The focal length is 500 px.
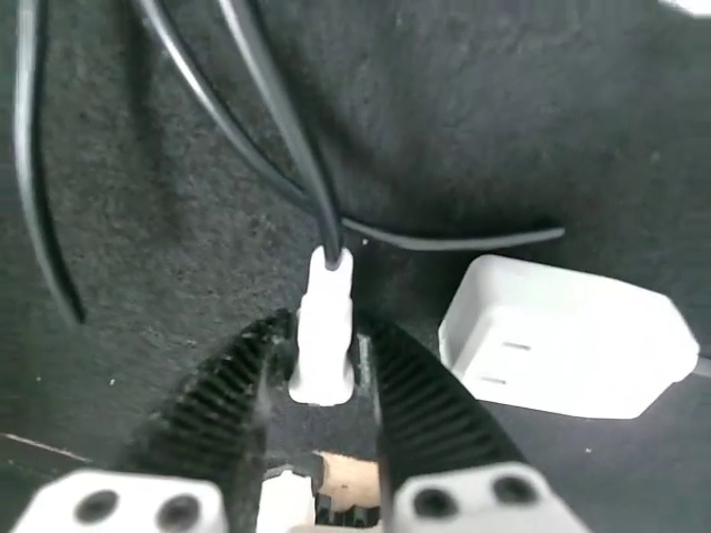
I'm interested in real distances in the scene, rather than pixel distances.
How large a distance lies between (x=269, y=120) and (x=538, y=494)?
0.258 ft

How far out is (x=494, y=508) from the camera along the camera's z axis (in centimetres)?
7.4

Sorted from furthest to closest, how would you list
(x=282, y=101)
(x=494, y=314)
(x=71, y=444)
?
1. (x=71, y=444)
2. (x=494, y=314)
3. (x=282, y=101)

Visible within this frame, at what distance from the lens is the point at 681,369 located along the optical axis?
4.27 inches

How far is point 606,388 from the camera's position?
0.373 ft

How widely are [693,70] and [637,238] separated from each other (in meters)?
0.036

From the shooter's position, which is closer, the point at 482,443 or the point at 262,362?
the point at 482,443

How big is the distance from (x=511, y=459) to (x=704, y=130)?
0.069 m

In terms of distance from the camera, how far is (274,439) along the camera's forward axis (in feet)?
0.538

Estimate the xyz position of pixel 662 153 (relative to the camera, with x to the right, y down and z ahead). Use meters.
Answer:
(0.060, -0.020, 0.096)

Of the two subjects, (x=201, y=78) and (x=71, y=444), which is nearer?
(x=201, y=78)

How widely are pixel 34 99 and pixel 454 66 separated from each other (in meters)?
0.074

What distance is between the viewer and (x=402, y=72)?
90 mm

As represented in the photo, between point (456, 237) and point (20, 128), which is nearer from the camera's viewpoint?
point (20, 128)

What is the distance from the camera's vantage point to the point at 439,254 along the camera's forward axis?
0.381 feet

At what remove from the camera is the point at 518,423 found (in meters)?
0.153

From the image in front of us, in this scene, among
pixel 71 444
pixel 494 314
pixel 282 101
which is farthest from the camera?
pixel 71 444

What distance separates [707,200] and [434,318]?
0.063 m

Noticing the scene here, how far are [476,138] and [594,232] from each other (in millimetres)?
36

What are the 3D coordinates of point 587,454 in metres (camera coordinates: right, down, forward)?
(0.075, 0.062, 0.161)

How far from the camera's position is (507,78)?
8.9 cm

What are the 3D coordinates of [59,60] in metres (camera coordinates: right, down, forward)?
(-0.052, -0.036, 0.092)

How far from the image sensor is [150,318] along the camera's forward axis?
0.437ft
